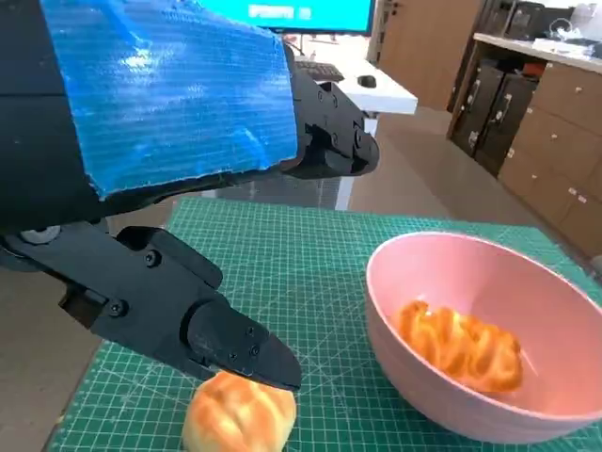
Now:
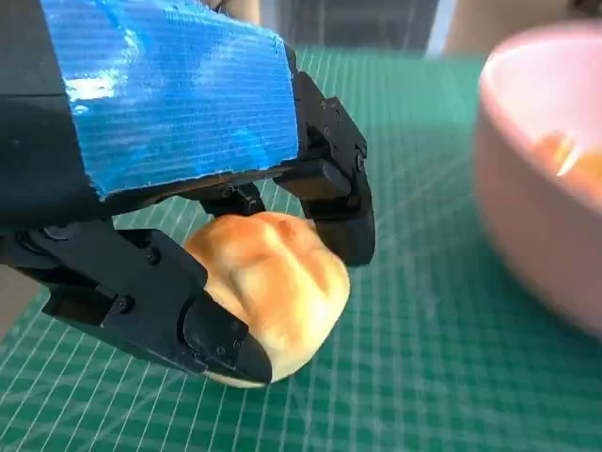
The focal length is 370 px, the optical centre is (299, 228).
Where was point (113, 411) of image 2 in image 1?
out of view
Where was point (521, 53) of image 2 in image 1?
[389, 251]
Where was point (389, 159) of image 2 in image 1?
[315, 301]
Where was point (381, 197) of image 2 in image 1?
[309, 333]
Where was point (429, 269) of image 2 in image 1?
[343, 390]
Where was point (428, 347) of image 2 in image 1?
[343, 448]
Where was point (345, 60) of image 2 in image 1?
[280, 211]
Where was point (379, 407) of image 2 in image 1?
out of view
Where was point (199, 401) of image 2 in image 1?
out of view
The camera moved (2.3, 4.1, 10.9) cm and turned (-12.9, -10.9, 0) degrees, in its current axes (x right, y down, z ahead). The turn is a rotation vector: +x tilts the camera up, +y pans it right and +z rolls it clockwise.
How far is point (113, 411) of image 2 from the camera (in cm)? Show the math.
Same point in image 1: out of view, so can't triangulate
Depth ~ 15.7 cm
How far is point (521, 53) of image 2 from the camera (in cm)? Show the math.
Same point in image 1: (389, 251)
Lens distortion: small
With the camera's turn undone = (389, 251) rotated by (12.9, 10.9, 0) degrees = (470, 166)
Shift in y = 166 - 53 = 113 px
Pixels from centre = 166 - 228 = -62 px
Depth = (focal length * move down - pixels from centre * move ahead) / shift = (370 * 4.1 - (-62) * 10.9) / 113 = (1517 - (-675.8)) / 113 = 2192.8 / 113 = 19.4 cm
